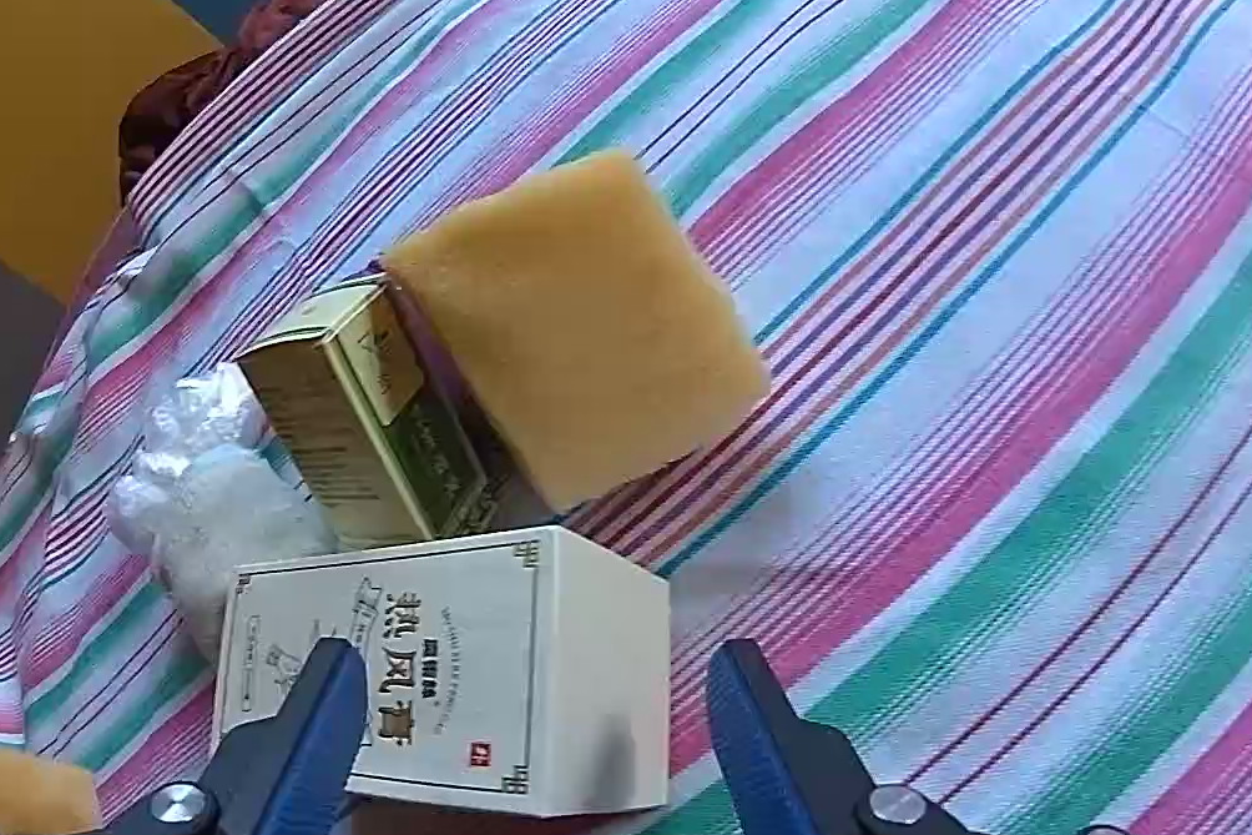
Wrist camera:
Prompt: Is it true that the part of the striped cloth located at x=1088, y=85 is anywhere but the right half of the image?
Response: No

Prompt: Would shoving the striped cloth located at x=1088, y=85 leftward bring it closer to the middle of the picture?
Response: Yes

